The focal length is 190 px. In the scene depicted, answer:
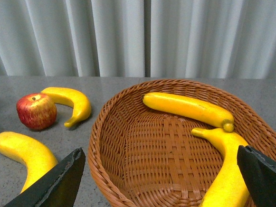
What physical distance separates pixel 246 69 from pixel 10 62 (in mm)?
819

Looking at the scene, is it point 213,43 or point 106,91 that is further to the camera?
point 213,43

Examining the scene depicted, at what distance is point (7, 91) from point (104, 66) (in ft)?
0.989

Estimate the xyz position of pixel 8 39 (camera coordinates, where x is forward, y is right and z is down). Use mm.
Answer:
(626, -427, -211)

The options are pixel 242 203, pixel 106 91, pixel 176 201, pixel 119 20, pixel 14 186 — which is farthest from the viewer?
pixel 119 20

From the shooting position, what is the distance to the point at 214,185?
21.6 cm

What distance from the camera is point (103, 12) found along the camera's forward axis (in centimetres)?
57.1

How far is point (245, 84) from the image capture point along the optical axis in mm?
589

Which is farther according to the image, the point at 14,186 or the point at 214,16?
the point at 214,16

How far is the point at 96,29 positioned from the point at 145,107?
1.094 ft

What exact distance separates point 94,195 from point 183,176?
0.418 ft

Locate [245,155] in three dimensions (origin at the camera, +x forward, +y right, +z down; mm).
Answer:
(93, 54, 26)

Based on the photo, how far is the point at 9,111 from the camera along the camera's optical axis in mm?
458

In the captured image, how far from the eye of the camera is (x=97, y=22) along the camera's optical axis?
0.580 m

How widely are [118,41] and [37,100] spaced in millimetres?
359

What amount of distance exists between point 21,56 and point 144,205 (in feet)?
2.200

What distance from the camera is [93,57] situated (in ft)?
2.190

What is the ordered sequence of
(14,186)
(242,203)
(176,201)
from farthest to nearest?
(14,186) > (176,201) > (242,203)

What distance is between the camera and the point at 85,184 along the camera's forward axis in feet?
0.891

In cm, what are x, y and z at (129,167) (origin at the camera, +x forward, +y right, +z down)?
(28.1, -1.2, 9.6)

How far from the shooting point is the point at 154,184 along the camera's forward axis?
255 mm

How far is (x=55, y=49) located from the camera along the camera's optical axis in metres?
0.641

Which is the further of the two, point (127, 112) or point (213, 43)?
point (213, 43)
